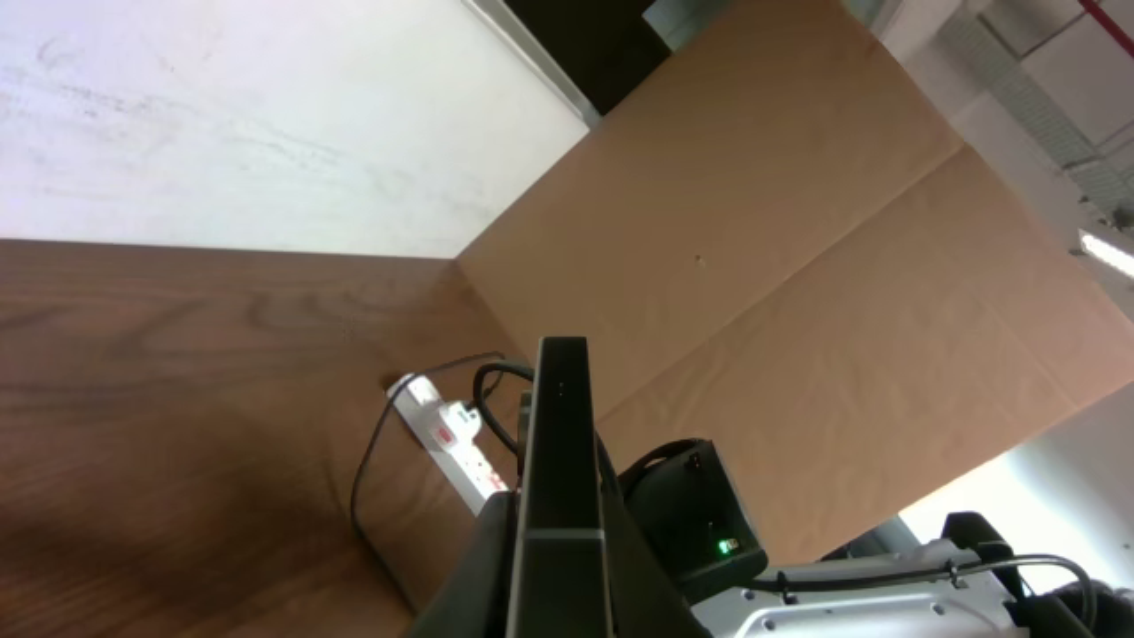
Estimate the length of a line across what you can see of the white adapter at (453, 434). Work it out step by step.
Real size ≈ 7.0 cm
Opposite edges: (430, 452), (479, 415)
Size in pixels = √((479 - 430)² + (452 - 415)²) = 61 px
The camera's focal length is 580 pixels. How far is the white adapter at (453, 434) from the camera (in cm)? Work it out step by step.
Distance = focal length × real size / size in pixels = 580 × 7.0 / 61 = 66.6 cm
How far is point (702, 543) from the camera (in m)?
0.264
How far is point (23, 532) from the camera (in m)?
0.322
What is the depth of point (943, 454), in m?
0.881
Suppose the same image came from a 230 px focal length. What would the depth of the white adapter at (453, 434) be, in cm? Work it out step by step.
Distance = focal length × real size / size in pixels = 230 × 7.0 / 61 = 26.4 cm
